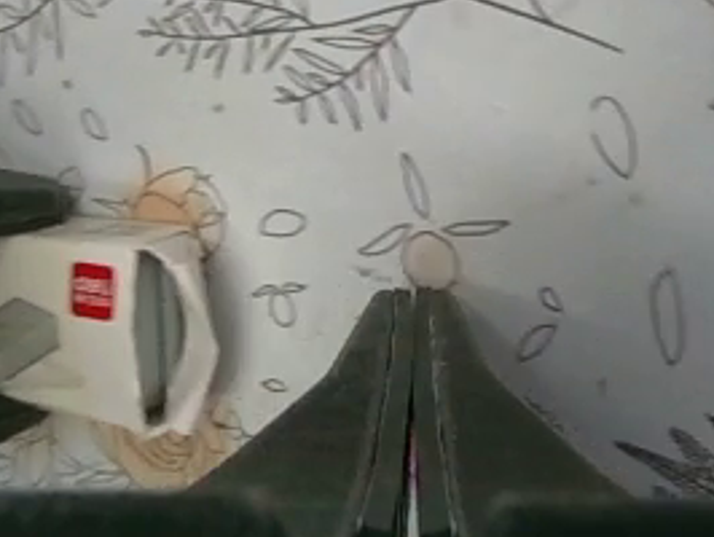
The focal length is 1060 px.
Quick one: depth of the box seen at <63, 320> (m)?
0.168 metres

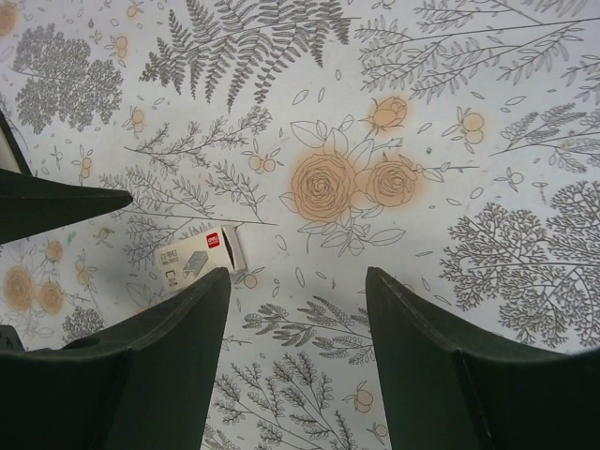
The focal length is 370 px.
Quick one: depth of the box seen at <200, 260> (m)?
0.233 metres

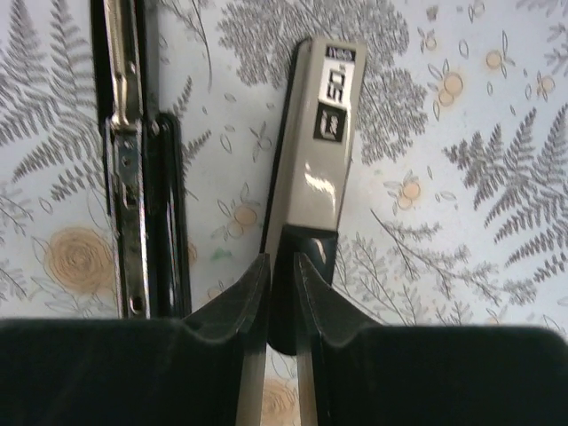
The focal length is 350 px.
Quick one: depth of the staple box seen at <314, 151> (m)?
0.147 metres

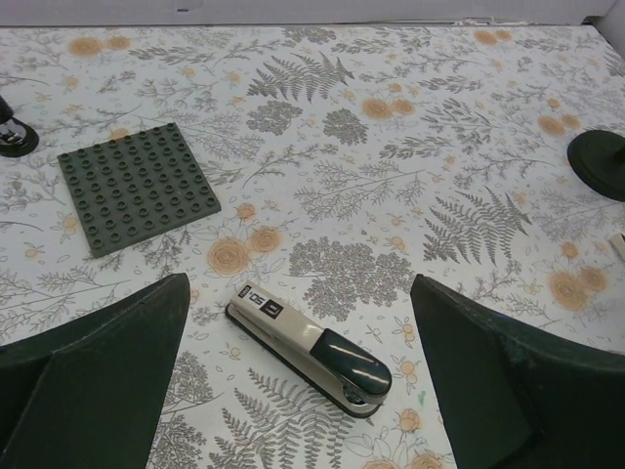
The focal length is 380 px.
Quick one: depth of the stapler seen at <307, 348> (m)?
0.293 metres

